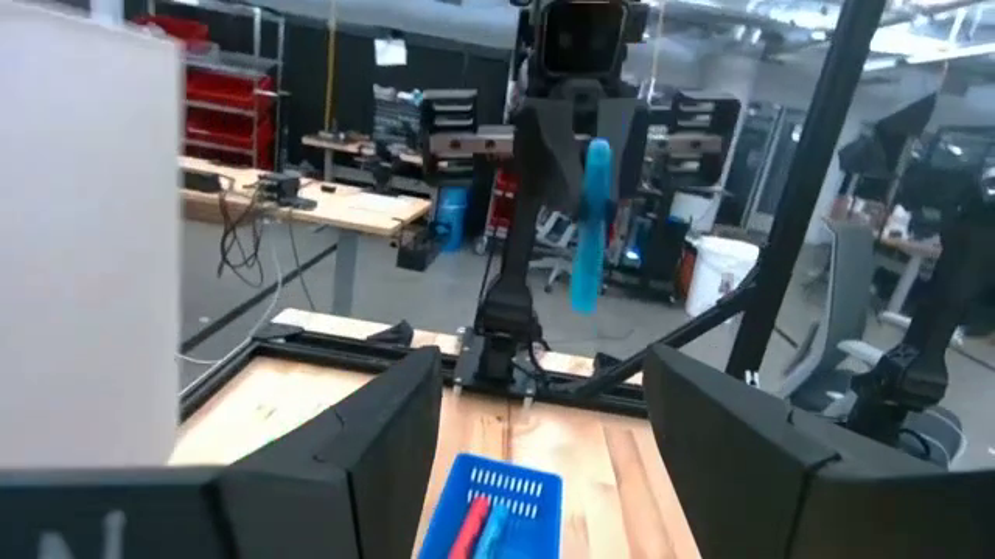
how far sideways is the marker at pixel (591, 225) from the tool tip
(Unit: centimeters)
right by 3.1 cm
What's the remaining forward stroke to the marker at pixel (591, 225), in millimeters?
133 mm
